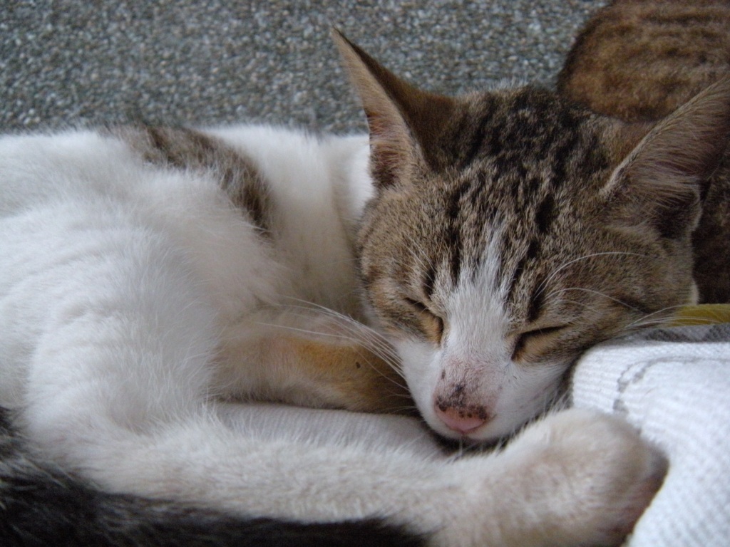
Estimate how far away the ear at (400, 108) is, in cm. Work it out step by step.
Opposite edges: (334, 27), (379, 190)
True size ≈ 5.7 cm
Apparent size = √((379 - 334)² + (190 - 27)²) = 169 px
Focal length ≈ 740 px
Depth = focal length · true size / apparent size = 740 · 5.7 / 169 = 25.0 cm
